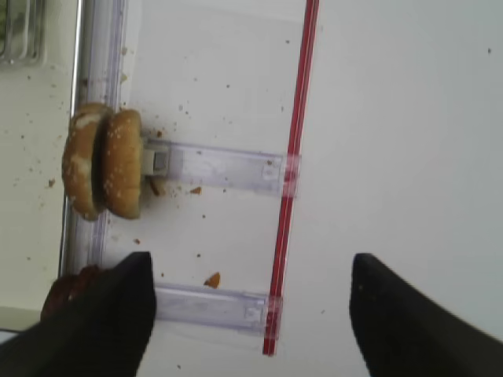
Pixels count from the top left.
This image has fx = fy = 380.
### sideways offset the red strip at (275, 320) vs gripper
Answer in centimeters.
Right by 2.1 centimeters

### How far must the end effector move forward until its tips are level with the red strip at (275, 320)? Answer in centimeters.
17.9 centimeters

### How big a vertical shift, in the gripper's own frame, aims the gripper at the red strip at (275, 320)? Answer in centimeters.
Down by 17.6 centimeters

